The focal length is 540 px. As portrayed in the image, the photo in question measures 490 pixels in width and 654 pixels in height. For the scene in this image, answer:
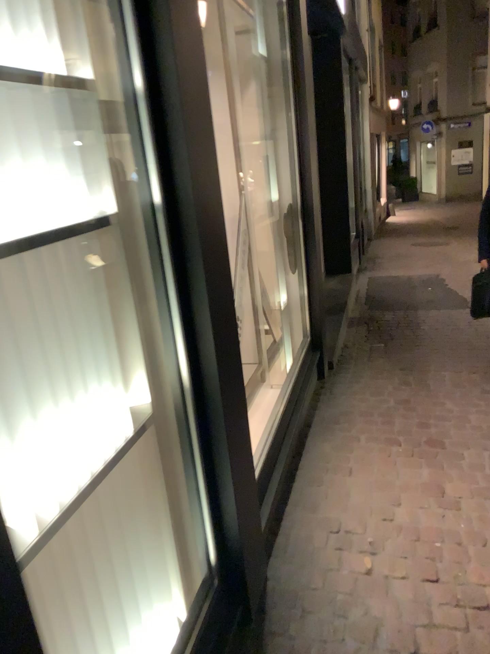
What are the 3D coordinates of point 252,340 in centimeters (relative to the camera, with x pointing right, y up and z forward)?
(6, -13, 365)

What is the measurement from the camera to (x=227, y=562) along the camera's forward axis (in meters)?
1.63

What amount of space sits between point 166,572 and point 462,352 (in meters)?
2.90

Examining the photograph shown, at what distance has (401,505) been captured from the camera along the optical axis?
2.23 meters

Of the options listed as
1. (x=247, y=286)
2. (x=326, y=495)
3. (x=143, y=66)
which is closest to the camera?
(x=143, y=66)

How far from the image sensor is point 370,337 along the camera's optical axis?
4.57 m

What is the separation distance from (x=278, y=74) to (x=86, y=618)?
284 cm

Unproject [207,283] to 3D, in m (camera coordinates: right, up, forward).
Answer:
(-0.10, 0.09, 1.41)

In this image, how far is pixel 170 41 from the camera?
1.28 m

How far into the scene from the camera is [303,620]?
1.68m

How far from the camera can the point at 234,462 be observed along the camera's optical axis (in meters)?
1.67

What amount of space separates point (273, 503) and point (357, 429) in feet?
2.68

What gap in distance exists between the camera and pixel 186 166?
4.33ft

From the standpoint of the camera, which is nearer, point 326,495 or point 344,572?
point 344,572

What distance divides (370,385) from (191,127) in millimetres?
2556

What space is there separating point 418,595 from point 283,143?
250 centimetres

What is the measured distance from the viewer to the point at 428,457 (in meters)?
2.58

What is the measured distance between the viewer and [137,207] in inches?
54.7

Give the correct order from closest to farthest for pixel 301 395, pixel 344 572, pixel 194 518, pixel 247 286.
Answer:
1. pixel 194 518
2. pixel 344 572
3. pixel 301 395
4. pixel 247 286

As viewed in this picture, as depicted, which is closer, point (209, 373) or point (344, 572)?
point (209, 373)

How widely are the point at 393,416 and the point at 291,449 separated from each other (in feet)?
2.39

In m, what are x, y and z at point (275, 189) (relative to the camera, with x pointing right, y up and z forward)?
(0.20, 0.83, 3.43)

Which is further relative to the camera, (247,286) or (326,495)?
(247,286)
